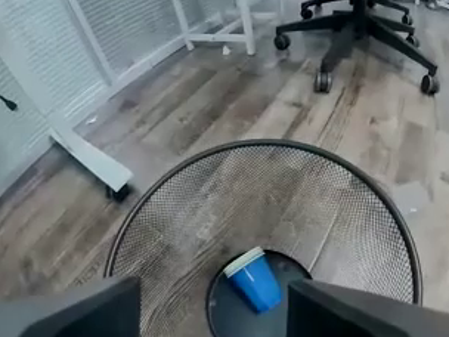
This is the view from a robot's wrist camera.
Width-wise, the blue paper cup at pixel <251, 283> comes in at 5.9 cm.
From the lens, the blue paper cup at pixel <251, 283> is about 32.2 cm away.
